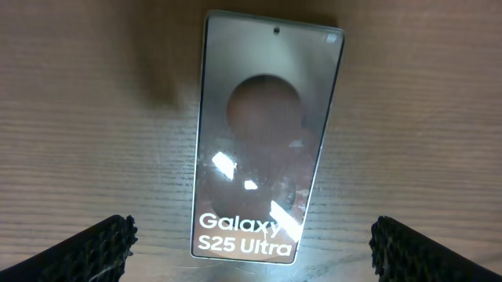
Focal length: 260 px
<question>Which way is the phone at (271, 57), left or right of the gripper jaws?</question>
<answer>right</answer>
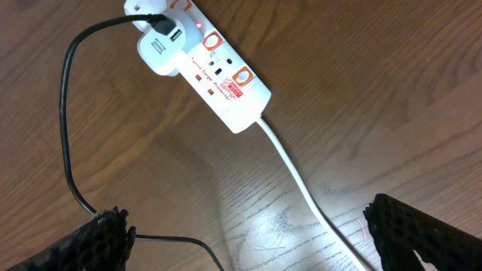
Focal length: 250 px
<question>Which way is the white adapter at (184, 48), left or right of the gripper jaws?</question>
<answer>left</answer>
